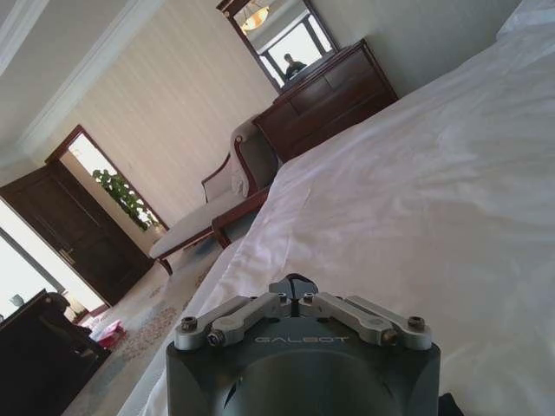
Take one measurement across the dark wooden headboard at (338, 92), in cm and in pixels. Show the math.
Actual size ≈ 111.7 cm
Opposite edges: (265, 135), (380, 69)
Apparent size = sqrt((380 - 265)^2 + (135 - 69)^2) = 133 px
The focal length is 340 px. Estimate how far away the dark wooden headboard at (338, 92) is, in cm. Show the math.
Depth = focal length * actual size / apparent size = 340 * 111.7 / 133 = 285.5 cm
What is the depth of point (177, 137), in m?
3.900
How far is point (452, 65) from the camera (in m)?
2.878
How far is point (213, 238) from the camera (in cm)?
408.6
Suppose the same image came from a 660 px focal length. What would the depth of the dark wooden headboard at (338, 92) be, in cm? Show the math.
Depth = focal length * actual size / apparent size = 660 * 111.7 / 133 = 554.3 cm
